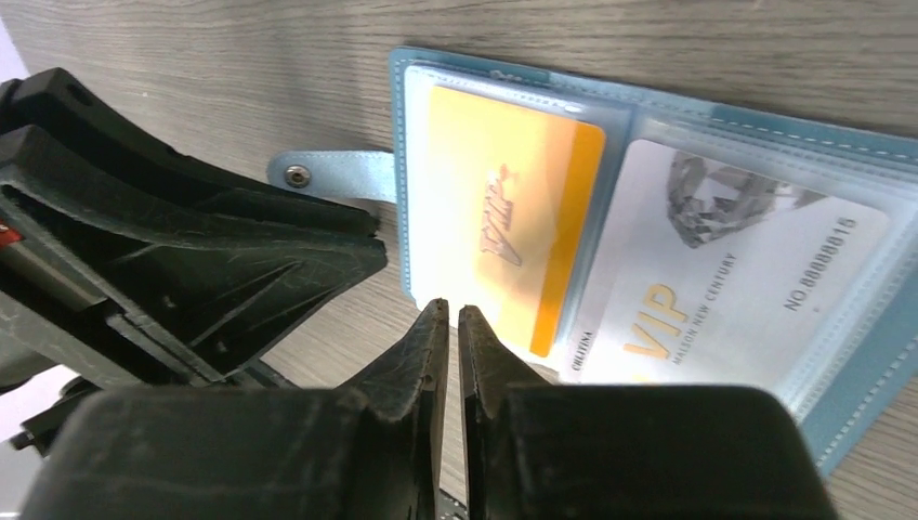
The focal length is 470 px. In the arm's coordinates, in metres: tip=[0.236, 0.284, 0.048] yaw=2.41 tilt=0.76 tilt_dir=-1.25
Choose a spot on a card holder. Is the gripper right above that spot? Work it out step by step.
Card holder: pixel (773, 195)
Going straight down, the gripper lands at: (492, 285)
Error right in the image ≈ 0.071 m
Error up in the image ≈ 0.051 m
Image right, in the arm's axes = (cos(yaw), sin(yaw)) = (cos(2.41), sin(2.41)) = (-0.744, 0.668)
Image up, in the arm's axes = (-sin(yaw), cos(yaw)) = (-0.668, -0.744)
Move = error right × image right + error up × image up = 0.071 × (-0.744, 0.668) + 0.051 × (-0.668, -0.744) = (-0.087, 0.009) m
New position = tip + move = (0.236, 0.284) + (-0.087, 0.009) = (0.149, 0.293) m
Length of the move = √((-0.087)² + 0.009²) = 0.087 m
Lined up (within 0.02 m)? 0.087 ≥ 0.02, so no
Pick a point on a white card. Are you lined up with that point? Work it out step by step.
White card: pixel (734, 251)
Going straight down, the gripper lands at: (492, 285)
Error right in the image ≈ 0.068 m
Error up in the image ≈ 0.035 m
Image right, in the arm's axes = (cos(yaw), sin(yaw)) = (cos(2.41), sin(2.41)) = (-0.744, 0.668)
Image up, in the arm's axes = (-sin(yaw), cos(yaw)) = (-0.668, -0.744)
Move = error right × image right + error up × image up = 0.068 × (-0.744, 0.668) + 0.035 × (-0.668, -0.744) = (-0.074, 0.019) m
New position = tip + move = (0.236, 0.284) + (-0.074, 0.019) = (0.162, 0.303) m
Length of the move = √((-0.074)² + 0.019²) = 0.076 m
Lined up (within 0.02 m)? 0.076 ≥ 0.02, so no
